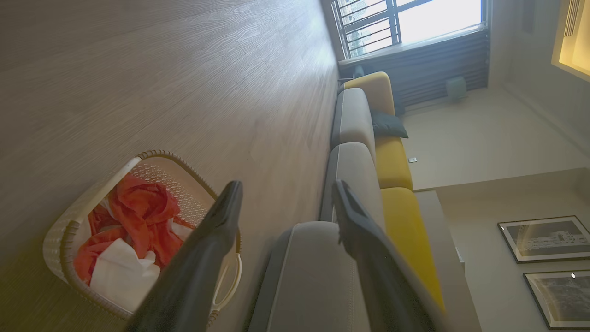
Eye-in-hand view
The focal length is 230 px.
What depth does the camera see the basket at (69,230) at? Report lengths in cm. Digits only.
25
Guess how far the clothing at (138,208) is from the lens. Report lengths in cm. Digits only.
39
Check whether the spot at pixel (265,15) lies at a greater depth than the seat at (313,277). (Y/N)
Y
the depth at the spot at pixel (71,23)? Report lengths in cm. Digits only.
41
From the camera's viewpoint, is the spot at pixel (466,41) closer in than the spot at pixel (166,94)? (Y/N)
N
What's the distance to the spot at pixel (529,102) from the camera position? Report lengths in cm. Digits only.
289
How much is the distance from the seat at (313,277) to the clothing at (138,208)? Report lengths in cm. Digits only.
50
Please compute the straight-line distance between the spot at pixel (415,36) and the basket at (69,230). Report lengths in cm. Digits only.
455
